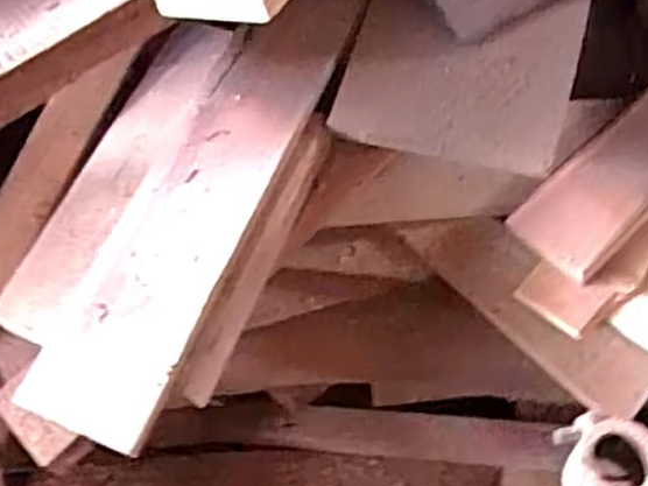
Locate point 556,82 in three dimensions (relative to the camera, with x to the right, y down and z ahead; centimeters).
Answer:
(28.7, -19.9, 100.7)

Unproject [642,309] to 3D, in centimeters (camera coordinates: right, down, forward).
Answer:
(39.6, 8.2, 102.3)

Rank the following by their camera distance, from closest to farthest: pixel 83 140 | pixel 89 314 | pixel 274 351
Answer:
pixel 89 314
pixel 83 140
pixel 274 351

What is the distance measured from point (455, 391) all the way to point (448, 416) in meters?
0.05

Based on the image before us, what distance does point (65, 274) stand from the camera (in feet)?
3.21

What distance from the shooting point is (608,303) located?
102.8cm

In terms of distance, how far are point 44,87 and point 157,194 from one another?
0.21m

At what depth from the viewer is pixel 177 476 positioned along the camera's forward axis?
125.5 centimetres

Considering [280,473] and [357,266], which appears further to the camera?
[280,473]

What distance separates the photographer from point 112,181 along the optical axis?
1.00m

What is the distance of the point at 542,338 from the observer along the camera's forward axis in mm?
1058

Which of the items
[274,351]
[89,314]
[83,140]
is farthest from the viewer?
[274,351]

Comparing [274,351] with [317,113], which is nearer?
[317,113]

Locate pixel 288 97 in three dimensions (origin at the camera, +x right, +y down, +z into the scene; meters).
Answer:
(-0.043, -0.179, 1.007)

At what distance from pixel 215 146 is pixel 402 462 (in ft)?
1.85

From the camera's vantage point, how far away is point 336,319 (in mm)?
1138

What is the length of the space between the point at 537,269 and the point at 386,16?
37.3cm

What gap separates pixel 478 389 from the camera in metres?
1.19

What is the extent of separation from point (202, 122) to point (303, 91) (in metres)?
0.13

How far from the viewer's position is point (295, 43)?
103.2 cm

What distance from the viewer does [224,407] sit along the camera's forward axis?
1.26m

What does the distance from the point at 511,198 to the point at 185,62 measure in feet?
1.51
